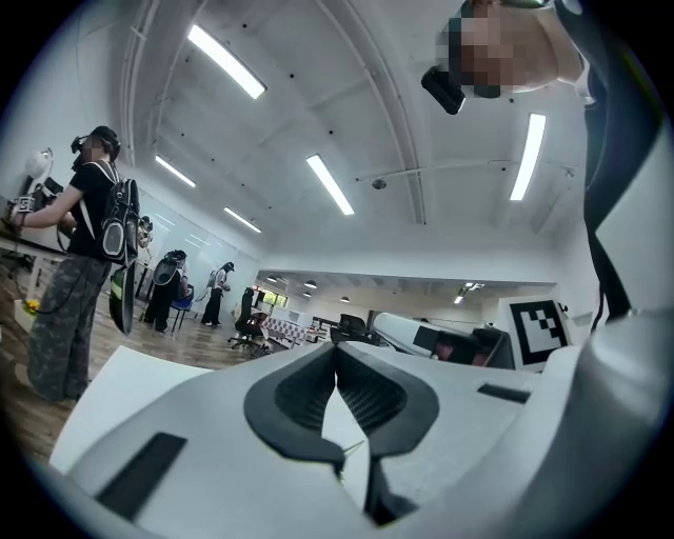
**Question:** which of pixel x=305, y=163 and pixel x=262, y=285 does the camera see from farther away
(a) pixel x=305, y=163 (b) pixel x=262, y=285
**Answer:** b

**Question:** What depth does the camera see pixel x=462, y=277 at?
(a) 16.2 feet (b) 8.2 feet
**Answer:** b

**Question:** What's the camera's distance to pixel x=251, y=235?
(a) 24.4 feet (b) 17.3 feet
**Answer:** b

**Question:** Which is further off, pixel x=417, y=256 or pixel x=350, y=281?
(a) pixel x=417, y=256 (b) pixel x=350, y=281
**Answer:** b

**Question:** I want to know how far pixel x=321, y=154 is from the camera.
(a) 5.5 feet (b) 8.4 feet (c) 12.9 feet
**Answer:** b

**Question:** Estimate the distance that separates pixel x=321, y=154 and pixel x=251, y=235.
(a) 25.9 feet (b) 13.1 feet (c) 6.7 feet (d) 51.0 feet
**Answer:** b

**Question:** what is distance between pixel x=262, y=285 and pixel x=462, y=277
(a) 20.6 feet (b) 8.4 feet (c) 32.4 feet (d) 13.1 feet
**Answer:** a

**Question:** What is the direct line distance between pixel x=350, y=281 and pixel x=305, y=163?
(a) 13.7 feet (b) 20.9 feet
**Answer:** a

